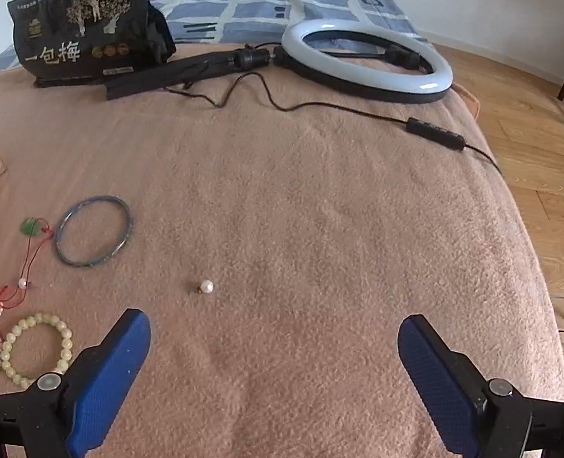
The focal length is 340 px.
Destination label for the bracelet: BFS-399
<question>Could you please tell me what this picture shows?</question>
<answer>It shows a few pieces of jewellery, a ring light with its cable and a black printed bag on a pinkish-brown blanket, with two gripper fingers at the bottom.</answer>
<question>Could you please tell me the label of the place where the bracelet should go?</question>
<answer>BFS-399</answer>
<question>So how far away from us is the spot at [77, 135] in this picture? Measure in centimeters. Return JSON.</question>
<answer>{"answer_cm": 31.7}</answer>
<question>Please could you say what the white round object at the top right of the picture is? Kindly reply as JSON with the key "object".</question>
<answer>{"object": "ring light"}</answer>
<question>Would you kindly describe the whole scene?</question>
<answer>A fuzzy pinkish-brown blanket fills most of the view, with bracelets and other small jewellery towards the left. A black bag and a white ring light with a black cable lie at the far side, near a blue patterned fabric. Wooden flooring is visible on the right, and the gripper's dark blue fingers reach in from below.</answer>
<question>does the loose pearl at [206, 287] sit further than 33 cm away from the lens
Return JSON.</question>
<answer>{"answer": false}</answer>
